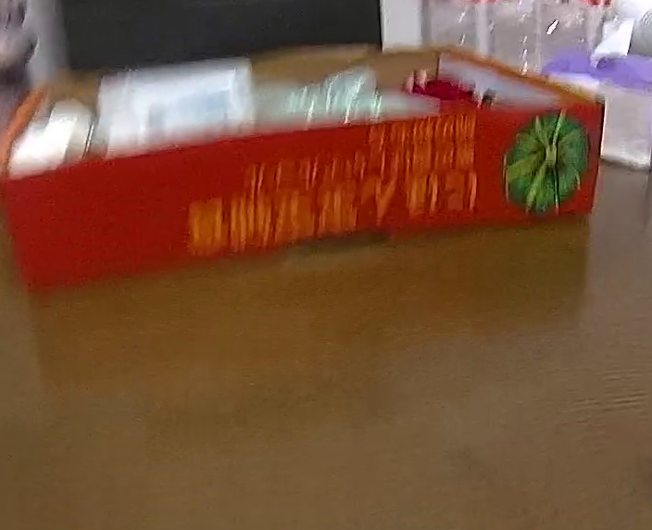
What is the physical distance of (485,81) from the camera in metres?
0.495

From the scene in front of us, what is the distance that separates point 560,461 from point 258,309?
147 millimetres

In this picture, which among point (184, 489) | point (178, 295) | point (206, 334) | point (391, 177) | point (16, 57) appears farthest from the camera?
point (16, 57)

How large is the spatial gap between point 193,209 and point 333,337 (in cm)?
9.8

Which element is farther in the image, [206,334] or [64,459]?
[206,334]

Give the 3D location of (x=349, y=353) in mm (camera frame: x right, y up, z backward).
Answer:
(9, -34, -268)

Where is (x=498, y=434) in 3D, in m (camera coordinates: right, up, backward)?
(0.059, -0.055, -0.223)

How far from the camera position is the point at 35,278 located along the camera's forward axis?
1.041 ft

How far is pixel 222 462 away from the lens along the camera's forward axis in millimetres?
212

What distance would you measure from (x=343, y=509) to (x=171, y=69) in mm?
416

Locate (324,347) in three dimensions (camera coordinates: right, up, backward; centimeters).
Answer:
(0.0, -3.2, -27.4)

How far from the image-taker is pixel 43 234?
1.012 feet

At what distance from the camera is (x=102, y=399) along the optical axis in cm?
24.5

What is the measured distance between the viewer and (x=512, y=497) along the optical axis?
19.6cm

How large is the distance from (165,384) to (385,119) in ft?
0.544

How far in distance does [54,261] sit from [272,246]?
109mm

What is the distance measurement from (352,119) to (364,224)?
5.7 centimetres

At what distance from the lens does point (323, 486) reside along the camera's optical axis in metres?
0.201

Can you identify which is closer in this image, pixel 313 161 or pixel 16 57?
pixel 313 161

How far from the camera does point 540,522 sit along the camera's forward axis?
18.6cm

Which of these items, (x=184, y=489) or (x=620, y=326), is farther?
(x=620, y=326)

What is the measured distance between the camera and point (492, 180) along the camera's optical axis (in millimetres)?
365

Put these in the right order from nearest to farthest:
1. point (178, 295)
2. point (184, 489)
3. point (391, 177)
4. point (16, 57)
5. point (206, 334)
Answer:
point (184, 489)
point (206, 334)
point (178, 295)
point (391, 177)
point (16, 57)
